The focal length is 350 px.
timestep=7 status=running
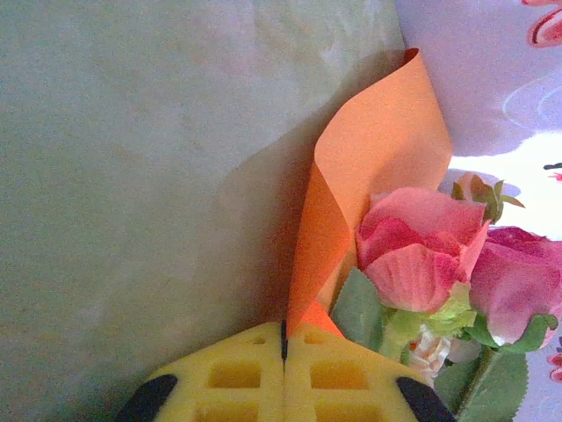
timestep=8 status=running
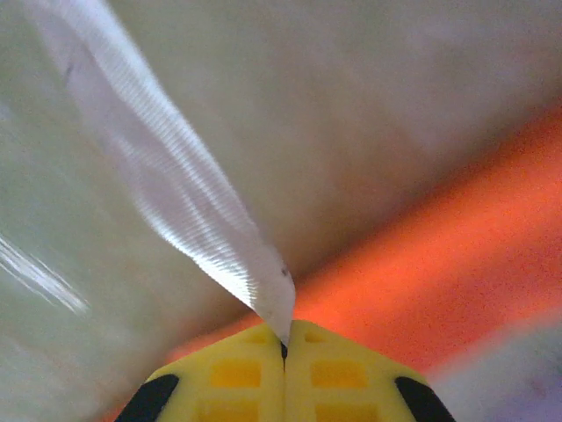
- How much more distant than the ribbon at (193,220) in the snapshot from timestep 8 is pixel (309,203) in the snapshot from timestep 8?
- 2.7 cm
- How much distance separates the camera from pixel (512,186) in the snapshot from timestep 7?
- 27.7 cm
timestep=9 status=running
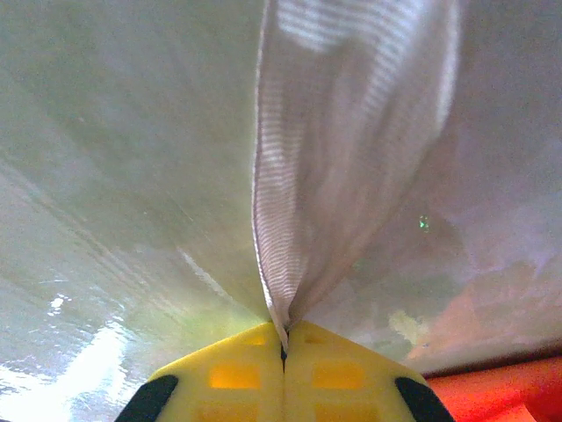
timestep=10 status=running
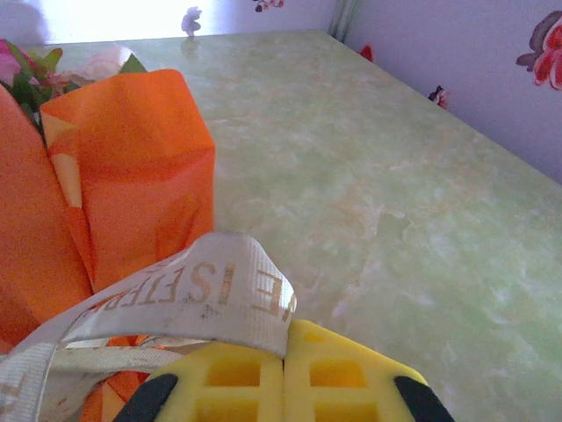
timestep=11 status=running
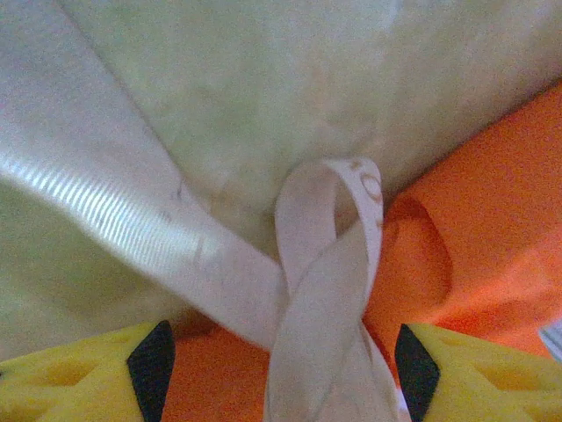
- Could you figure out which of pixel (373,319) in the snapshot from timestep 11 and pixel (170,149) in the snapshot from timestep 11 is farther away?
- pixel (373,319) in the snapshot from timestep 11
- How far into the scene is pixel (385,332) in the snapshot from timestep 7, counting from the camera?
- 13.7 cm
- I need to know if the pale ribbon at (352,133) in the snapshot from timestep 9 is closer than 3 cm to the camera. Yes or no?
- no
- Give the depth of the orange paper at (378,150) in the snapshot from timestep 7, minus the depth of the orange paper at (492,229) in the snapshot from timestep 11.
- 3.3 cm
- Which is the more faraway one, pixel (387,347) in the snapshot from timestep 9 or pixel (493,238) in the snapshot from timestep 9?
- pixel (387,347) in the snapshot from timestep 9
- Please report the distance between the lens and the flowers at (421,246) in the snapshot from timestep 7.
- 12.7 cm
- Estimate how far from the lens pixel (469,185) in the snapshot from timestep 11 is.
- 12.7 cm
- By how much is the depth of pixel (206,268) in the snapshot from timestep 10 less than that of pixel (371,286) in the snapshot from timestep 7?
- 5.1 cm
